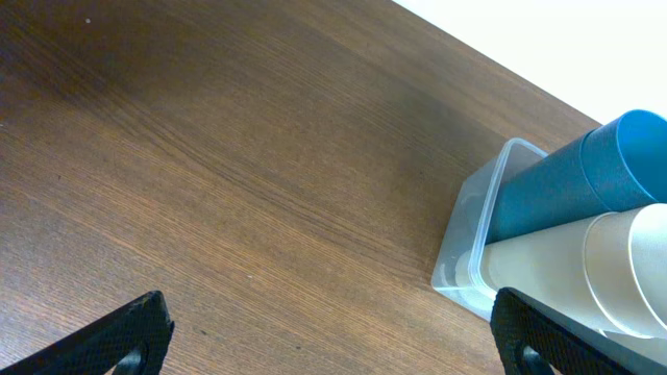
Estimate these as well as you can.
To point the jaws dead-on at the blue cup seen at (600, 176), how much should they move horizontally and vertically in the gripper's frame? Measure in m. Move the gripper 0.213 m to the right and 0.037 m down.
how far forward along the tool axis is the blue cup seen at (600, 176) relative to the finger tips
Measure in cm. 17.3 cm ahead.
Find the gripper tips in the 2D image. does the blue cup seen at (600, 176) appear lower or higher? The blue cup seen at (600, 176) is higher in the 2D image.
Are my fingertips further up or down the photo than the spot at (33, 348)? In the photo, the fingertips appear further up.
